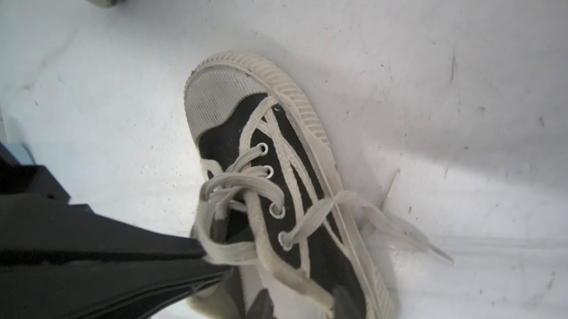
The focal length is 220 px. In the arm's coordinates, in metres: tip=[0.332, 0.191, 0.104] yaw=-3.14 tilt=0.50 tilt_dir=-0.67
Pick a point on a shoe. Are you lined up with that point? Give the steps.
Shoe: pixel (274, 217)
Spot straight below the gripper: (326, 261)
Offset right in the picture ~ -0.025 m
Offset up in the picture ~ 0.025 m
Picture right, in the arm's axes = (cos(yaw), sin(yaw)) = (cos(-3.14), sin(-3.14)) = (-1.000, -0.002)
Picture up, in the arm's axes = (-sin(yaw), cos(yaw)) = (0.002, -1.000)
Move = offset right * picture right + offset up * picture up = -0.025 * (-1.000, -0.002) + 0.025 * (0.002, -1.000) = (0.025, -0.025) m
Goal = tip + move = (0.332, 0.191) + (0.025, -0.025) = (0.357, 0.166) m
Length of the move = sqrt(0.025**2 + (-0.025)**2) = 0.035 m
Lined up (within 0.02 m)? 0.035 >= 0.02, so no
